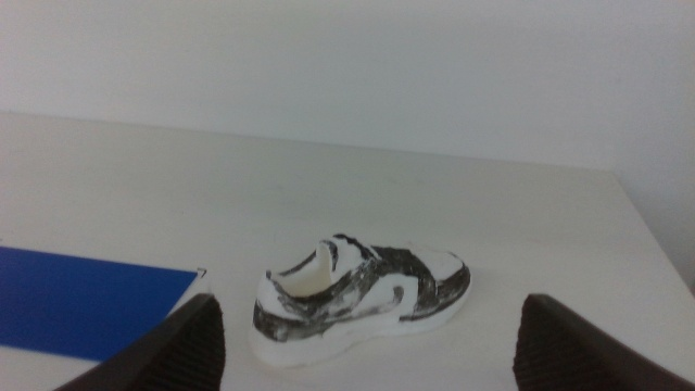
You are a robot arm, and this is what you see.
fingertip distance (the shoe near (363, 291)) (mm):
217
